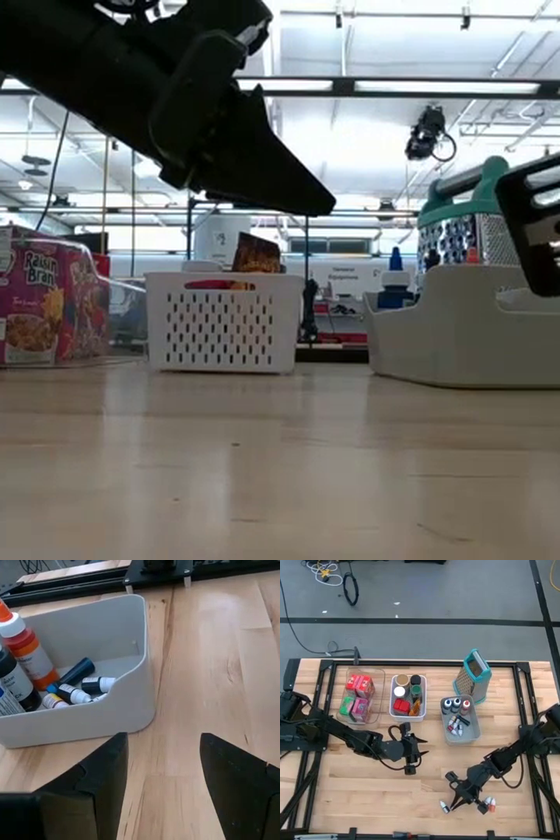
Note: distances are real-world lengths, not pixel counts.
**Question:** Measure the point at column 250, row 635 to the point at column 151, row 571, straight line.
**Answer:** Approximately 24.1 cm.

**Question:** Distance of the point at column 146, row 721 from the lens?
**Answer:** Approximately 25.0 cm.

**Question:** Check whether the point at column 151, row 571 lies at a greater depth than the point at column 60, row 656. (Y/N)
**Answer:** Y.

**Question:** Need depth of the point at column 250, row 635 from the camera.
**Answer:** Approximately 32.3 cm.

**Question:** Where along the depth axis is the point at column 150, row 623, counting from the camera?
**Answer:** Approximately 39.3 cm.

